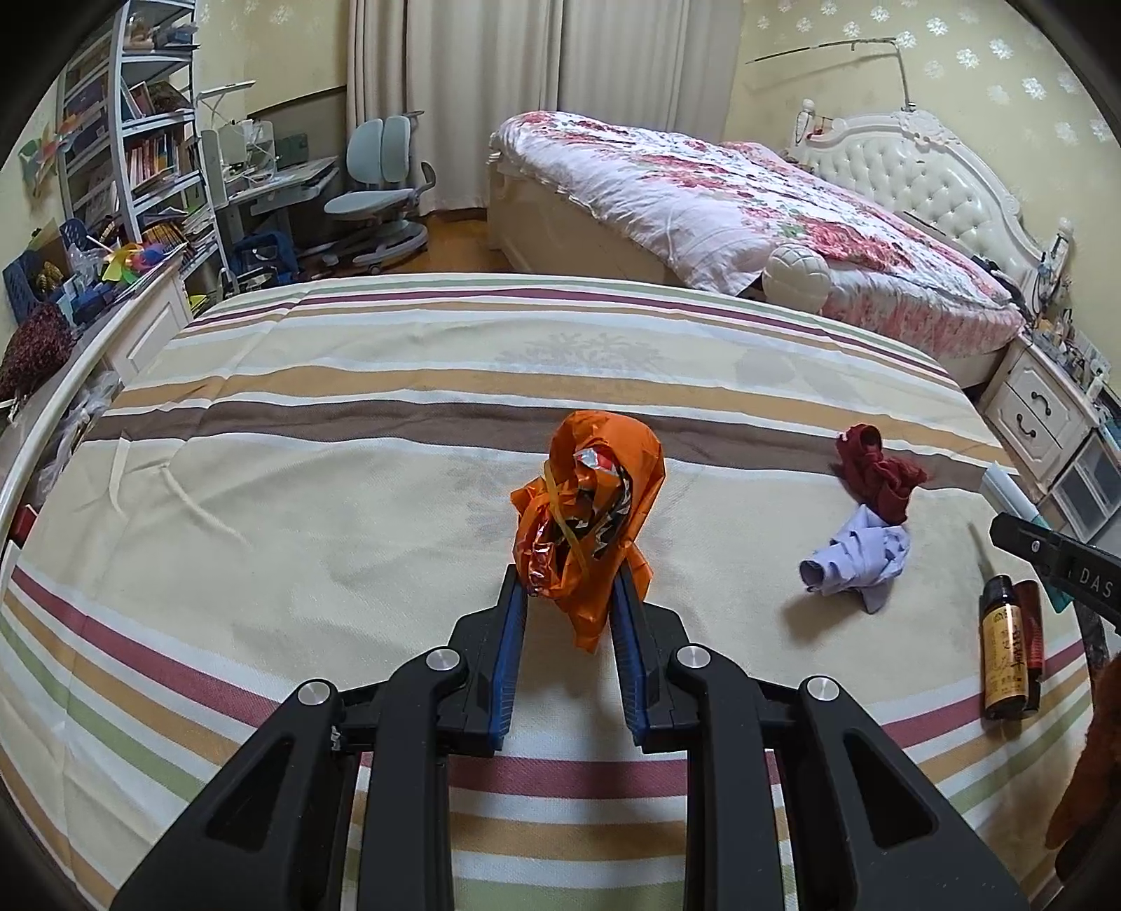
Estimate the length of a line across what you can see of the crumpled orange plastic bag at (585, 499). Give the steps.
Actual span ~ 5.4 cm
Opposite edges: (569, 620), (598, 410)
Span in pixels = sqrt((598 - 569)**2 + (620 - 410)**2) = 212 px
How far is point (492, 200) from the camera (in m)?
1.78
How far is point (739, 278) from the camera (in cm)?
50.2
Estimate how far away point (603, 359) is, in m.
0.24
